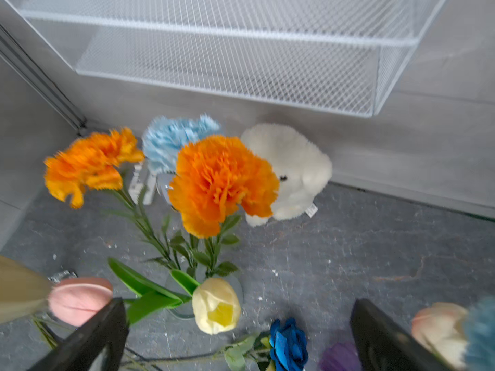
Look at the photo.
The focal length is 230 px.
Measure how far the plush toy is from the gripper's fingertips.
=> About 257 mm.
